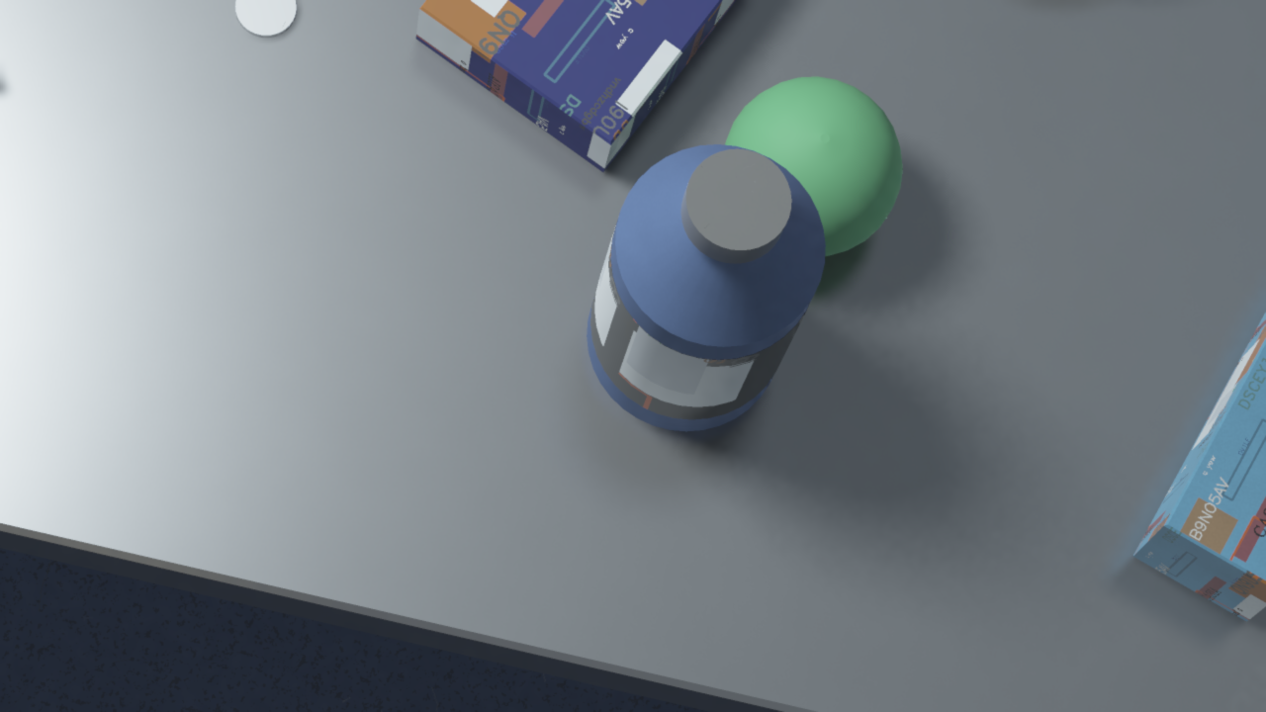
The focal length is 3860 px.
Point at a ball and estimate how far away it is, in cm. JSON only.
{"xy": [828, 151], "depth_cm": 118.6}
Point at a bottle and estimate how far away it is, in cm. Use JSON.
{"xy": [703, 286], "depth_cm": 110.7}
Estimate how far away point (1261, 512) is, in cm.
118.1
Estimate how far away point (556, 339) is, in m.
1.220
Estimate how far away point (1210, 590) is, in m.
1.209
